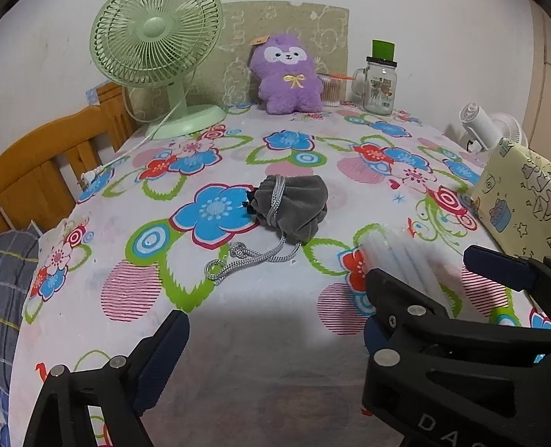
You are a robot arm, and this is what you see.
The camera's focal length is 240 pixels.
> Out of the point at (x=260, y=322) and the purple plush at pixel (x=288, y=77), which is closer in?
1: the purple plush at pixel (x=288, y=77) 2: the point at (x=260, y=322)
2
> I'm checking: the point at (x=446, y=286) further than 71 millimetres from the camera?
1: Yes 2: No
1
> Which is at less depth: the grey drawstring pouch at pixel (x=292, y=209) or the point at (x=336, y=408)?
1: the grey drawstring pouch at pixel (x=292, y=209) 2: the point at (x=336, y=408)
2
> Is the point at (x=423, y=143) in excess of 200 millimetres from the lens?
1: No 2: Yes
2
